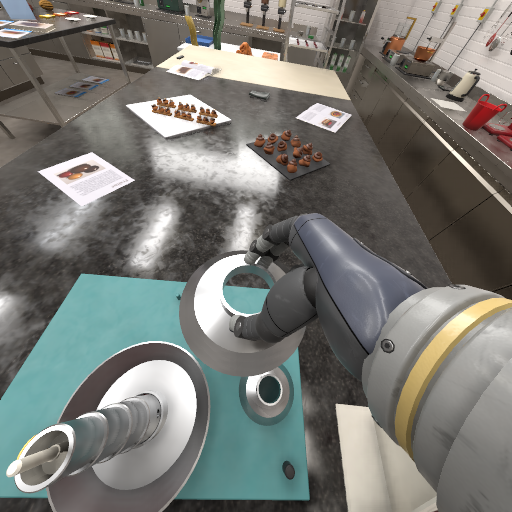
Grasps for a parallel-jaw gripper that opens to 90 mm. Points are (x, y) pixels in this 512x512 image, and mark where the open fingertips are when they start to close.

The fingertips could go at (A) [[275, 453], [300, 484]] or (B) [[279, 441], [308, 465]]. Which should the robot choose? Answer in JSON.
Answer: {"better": "A", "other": "misses"}

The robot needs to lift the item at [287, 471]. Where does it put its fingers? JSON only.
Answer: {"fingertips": [[279, 479], [294, 457]]}

